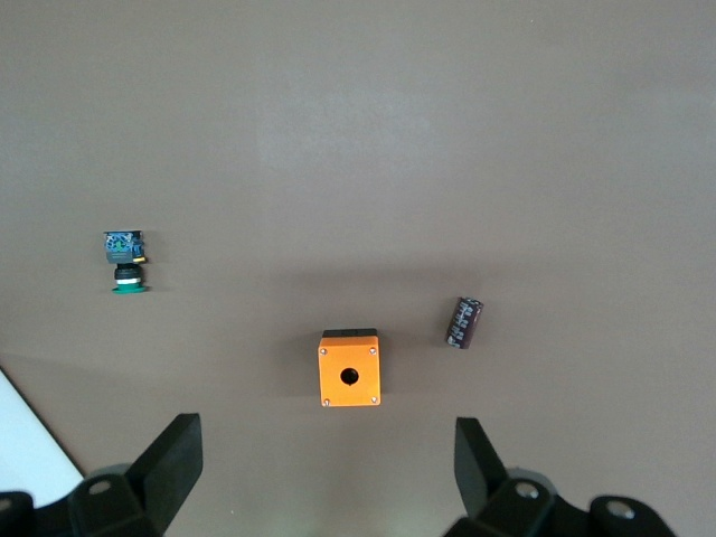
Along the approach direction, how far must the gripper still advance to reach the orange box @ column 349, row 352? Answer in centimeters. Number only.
34.4
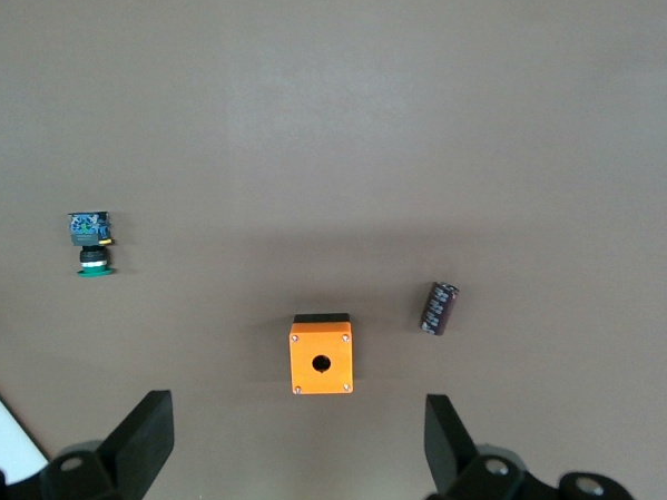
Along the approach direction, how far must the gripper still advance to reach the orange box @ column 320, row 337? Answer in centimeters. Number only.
32.8
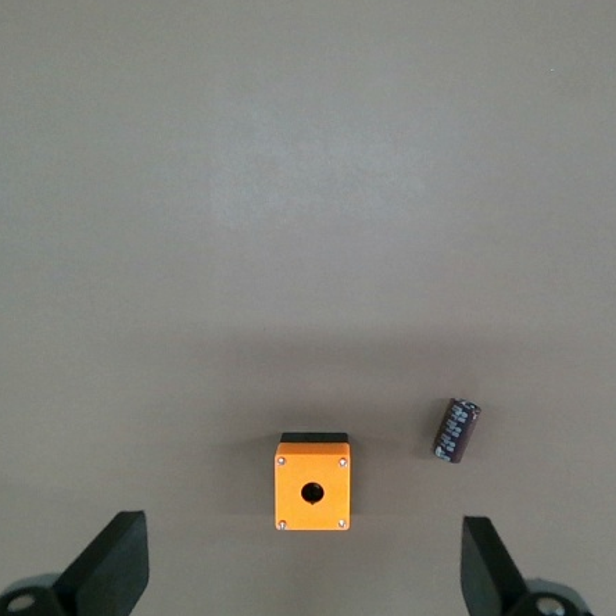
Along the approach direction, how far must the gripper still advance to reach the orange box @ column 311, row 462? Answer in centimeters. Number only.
33.8
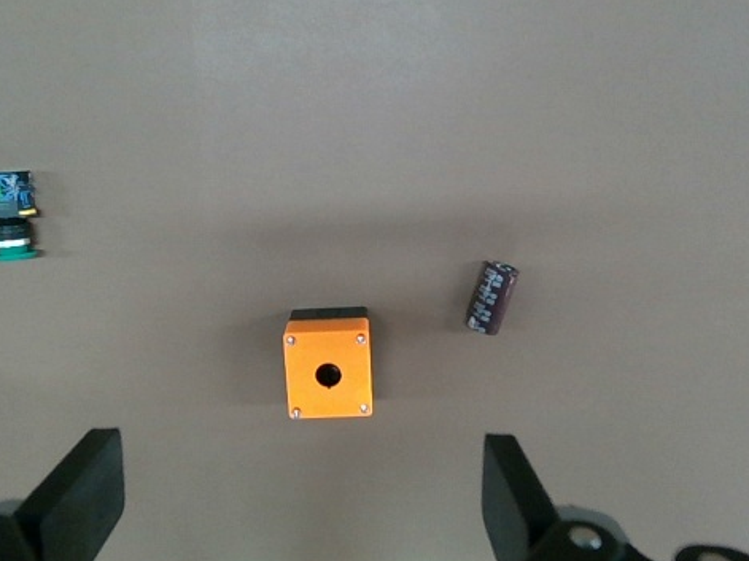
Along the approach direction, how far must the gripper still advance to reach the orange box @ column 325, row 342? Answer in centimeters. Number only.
34.3
